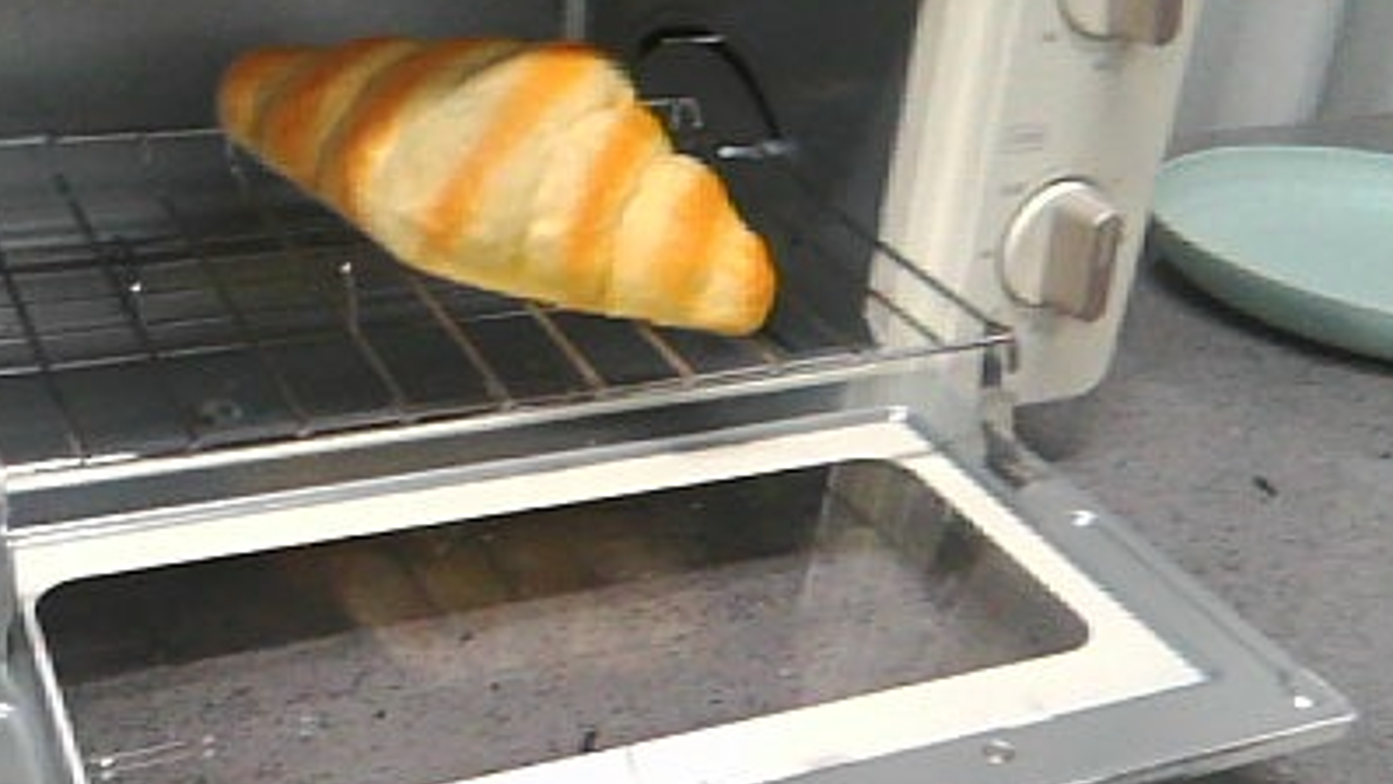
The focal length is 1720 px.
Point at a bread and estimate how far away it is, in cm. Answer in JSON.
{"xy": [505, 162], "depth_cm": 39.1}
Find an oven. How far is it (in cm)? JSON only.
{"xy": [334, 600], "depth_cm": 44.2}
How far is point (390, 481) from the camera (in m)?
0.415
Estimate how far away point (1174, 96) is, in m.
0.448
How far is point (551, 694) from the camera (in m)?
0.410
